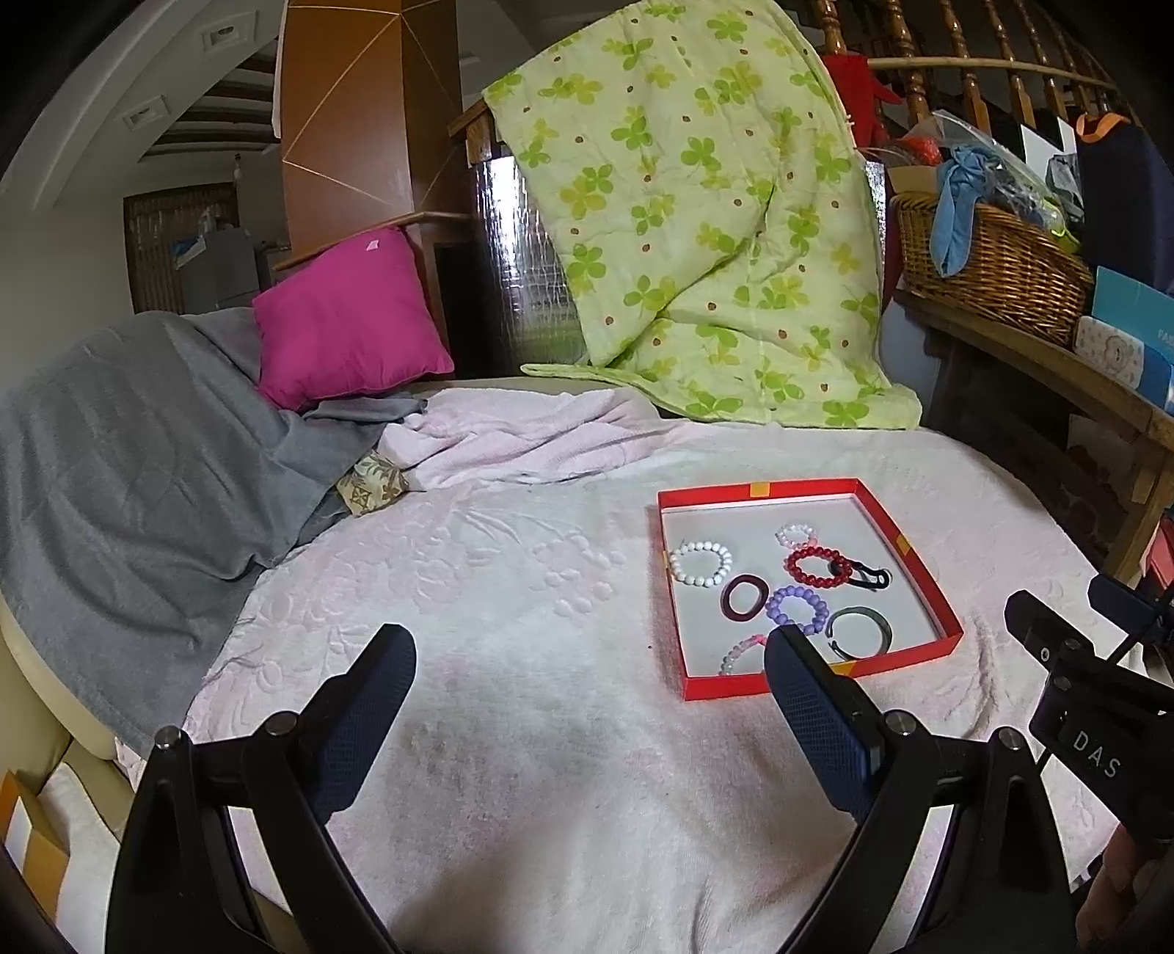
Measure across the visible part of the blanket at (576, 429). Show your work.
Real span ≈ 52.7 cm
Edge pixels: (379, 442), (691, 423)
Apparent span = √((691 − 379)² + (442 − 423)²) = 313 px
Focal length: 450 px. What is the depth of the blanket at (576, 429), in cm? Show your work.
Distance from the camera = focal length × real span / apparent span = 450 × 52.7 / 313 = 75.8 cm
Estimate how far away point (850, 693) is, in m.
0.076
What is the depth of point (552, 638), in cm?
38.8
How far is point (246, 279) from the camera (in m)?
2.896
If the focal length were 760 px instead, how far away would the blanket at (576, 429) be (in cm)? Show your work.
Distance from the camera = focal length × real span / apparent span = 760 × 52.7 / 313 = 128.0 cm
